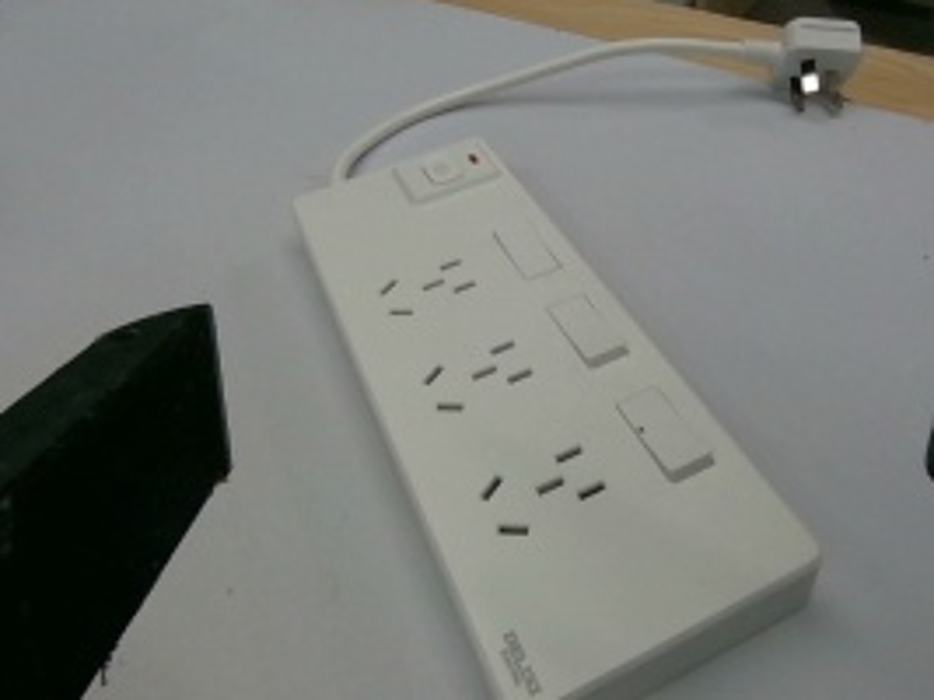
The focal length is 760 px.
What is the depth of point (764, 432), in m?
0.237
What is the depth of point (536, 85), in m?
0.397
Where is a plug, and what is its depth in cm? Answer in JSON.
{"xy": [820, 43], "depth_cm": 34.3}
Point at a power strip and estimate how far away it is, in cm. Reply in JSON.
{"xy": [554, 386], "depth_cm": 22.6}
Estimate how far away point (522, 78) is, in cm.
37.7
